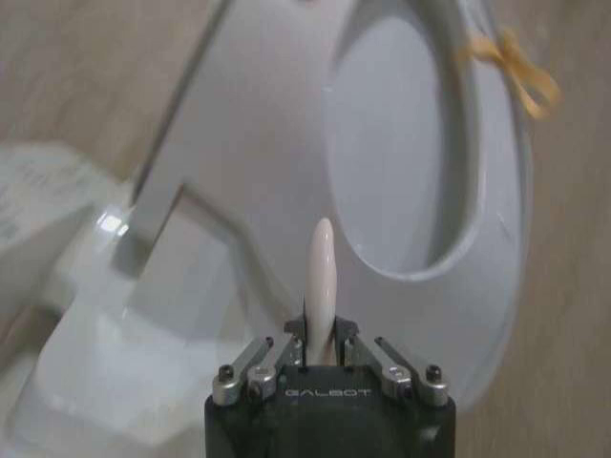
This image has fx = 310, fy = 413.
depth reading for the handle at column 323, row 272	19 centimetres
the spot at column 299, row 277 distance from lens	27 centimetres
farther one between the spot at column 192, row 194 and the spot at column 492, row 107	The spot at column 492, row 107
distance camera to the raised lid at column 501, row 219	36 centimetres
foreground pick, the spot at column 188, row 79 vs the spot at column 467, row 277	The spot at column 188, row 79
